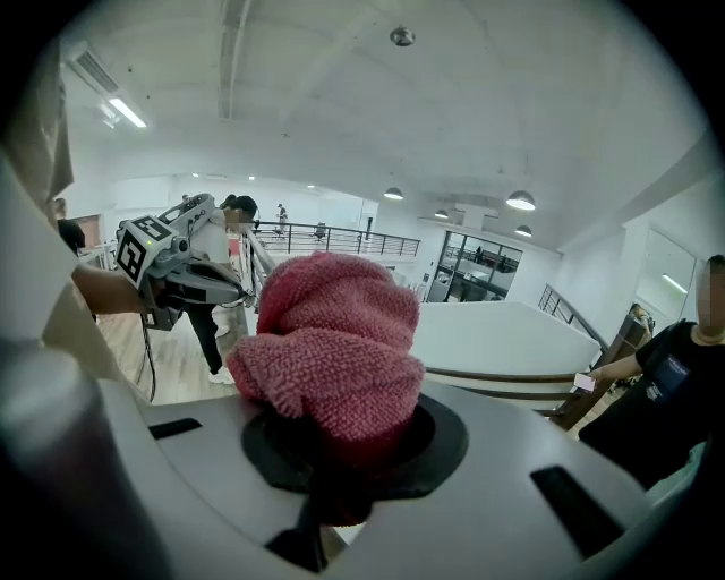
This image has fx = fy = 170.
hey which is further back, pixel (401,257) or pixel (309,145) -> pixel (401,257)
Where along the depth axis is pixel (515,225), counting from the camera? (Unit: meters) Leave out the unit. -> 4.68
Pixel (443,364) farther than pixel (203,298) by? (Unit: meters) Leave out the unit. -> 1.67
